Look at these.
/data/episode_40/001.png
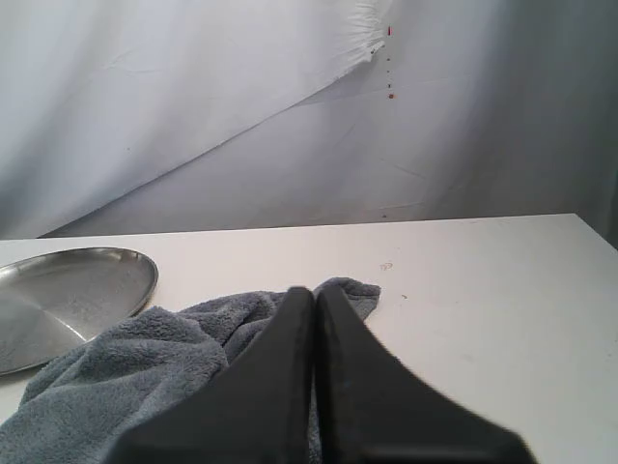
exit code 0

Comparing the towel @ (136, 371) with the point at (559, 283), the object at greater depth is the point at (559, 283).
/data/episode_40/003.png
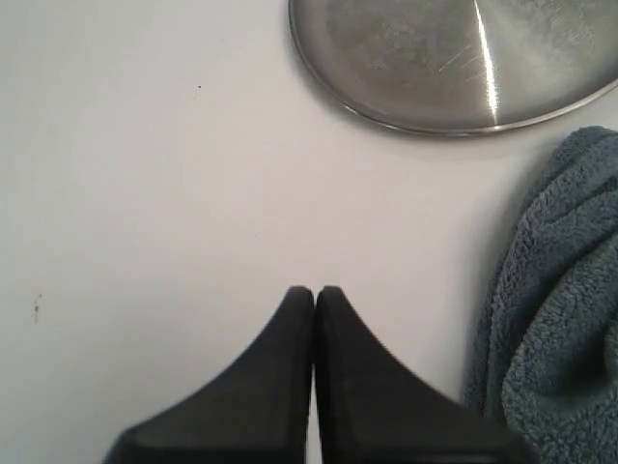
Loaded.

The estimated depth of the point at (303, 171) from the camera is 32cm.
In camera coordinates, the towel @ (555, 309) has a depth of 20cm.
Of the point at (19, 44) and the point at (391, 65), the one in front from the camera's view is the point at (391, 65).
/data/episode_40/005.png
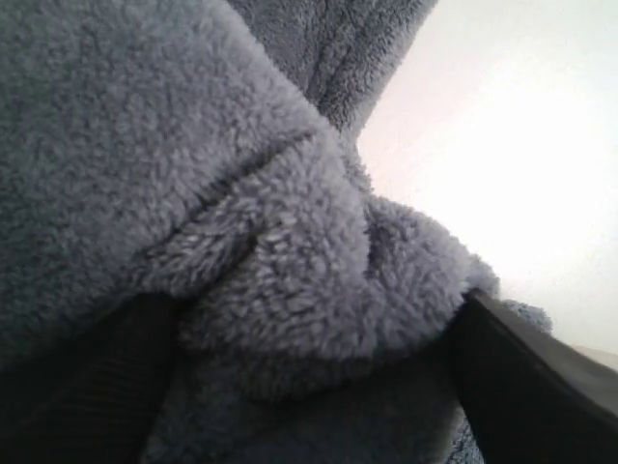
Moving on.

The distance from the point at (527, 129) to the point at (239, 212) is 13cm.
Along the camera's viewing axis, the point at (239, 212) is 10cm out.
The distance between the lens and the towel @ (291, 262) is 9cm.
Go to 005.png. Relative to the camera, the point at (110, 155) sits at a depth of 10cm.
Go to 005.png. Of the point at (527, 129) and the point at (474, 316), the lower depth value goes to the point at (474, 316).
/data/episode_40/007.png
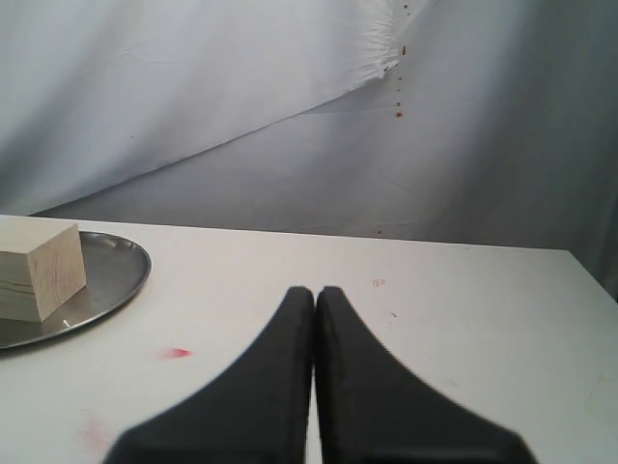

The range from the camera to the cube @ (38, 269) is 47cm.
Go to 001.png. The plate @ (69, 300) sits 57cm from the camera.
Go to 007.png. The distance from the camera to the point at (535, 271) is 62cm.
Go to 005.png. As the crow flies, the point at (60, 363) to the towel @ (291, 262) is 4cm.
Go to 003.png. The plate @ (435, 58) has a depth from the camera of 32cm.
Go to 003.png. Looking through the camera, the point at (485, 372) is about 23cm away.
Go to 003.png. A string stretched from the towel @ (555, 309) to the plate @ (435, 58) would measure 19cm.
